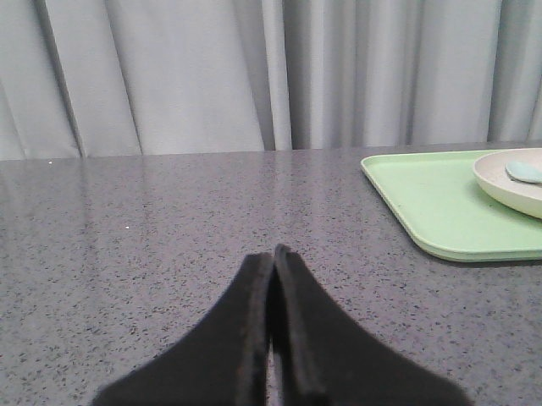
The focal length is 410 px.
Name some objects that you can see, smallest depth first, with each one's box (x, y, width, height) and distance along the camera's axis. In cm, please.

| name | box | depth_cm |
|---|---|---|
| green tray | [361, 151, 181, 111] | 43.3 |
| white curtain | [0, 0, 542, 159] | 61.5 |

